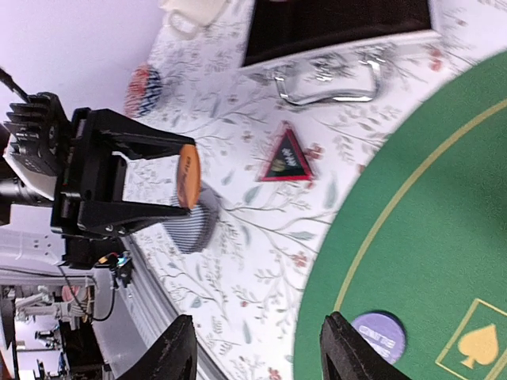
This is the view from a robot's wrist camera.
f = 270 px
Suppose the picture were reflected as in a mirror. Where would the cream mug seen at x=200, y=13 sit relative to the gripper, right or left? right
A horizontal line sweeps down the photo from the top edge. Which of the purple button disc seen at x=381, y=330 or the triangular marker seen at x=287, y=164 does it touch first? the triangular marker
As the camera sees it, on which side, left or right, is the purple button disc seen at x=381, y=330 free to be touched without a sideways swipe also catching the triangular marker seen at x=287, y=164? right
If someone said the purple button disc seen at x=381, y=330 is nearer the camera than the triangular marker seen at x=287, y=164, would they be wrong or right? right
If a cloth were dragged sideways across the view toward the left, which would be the final one it met, the cream mug seen at x=200, y=13 or the triangular marker seen at x=287, y=164? the cream mug
If the purple button disc seen at x=381, y=330 and the triangular marker seen at x=287, y=164 were towed in a line straight toward the camera, would the triangular marker seen at x=287, y=164 be in front? no
